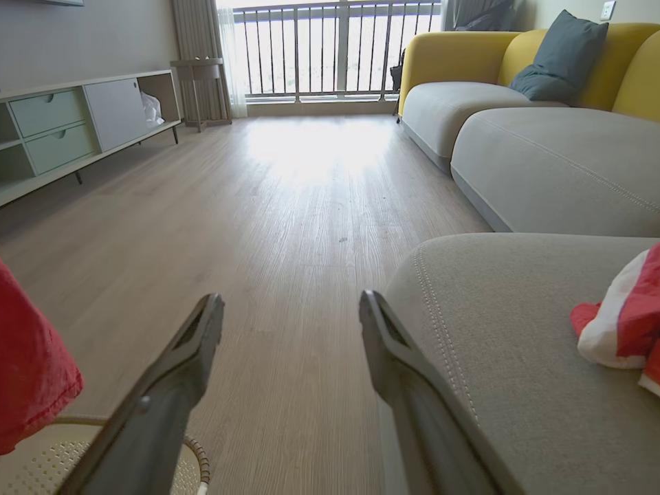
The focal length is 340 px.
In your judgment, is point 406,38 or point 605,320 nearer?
point 605,320

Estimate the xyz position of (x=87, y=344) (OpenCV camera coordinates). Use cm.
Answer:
(-57.0, 22.9, 73.7)

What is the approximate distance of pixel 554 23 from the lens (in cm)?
165.7

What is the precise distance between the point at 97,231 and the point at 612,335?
1.48 metres

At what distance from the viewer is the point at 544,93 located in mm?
1548

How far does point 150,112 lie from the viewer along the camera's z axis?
196.6 centimetres

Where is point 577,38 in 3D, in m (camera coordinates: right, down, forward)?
(0.985, -0.834, 1.444)

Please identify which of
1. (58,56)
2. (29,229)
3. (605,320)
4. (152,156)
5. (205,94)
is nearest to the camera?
(605,320)

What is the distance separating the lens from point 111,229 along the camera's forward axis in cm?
123.3

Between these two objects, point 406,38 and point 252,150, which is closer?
point 252,150

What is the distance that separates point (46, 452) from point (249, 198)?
1205 mm

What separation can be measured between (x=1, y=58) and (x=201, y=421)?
1.84 meters

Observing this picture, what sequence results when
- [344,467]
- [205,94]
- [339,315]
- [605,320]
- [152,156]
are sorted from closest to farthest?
[605,320] < [344,467] < [339,315] < [152,156] < [205,94]

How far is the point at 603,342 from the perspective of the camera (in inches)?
10.47

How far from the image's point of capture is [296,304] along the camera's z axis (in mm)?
886

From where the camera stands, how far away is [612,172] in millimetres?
746

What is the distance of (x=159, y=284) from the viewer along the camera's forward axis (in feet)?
3.08

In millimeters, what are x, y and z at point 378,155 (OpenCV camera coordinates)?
(282, -547, 2071)

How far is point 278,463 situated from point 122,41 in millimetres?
2692

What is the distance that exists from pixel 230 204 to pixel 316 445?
109.5 cm

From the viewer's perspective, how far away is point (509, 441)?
242 mm

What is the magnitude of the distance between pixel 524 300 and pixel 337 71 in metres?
3.39

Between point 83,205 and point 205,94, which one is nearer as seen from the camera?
point 83,205
